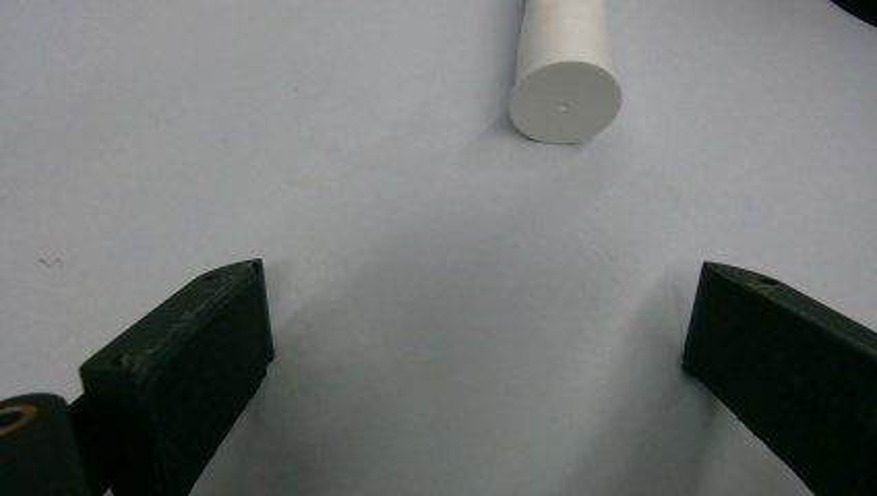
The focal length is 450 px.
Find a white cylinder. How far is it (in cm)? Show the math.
Position in the image: (565, 100)
Endpoints: (518, 71), (611, 71)
Apparent size = 611 - 518 = 93 px
True size ≈ 2.1 cm
Depth = focal length × true size / apparent size = 450 × 2.1 / 93 = 10.2 cm
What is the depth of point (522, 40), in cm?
11.9
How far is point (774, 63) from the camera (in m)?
0.139
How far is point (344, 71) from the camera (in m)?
0.138
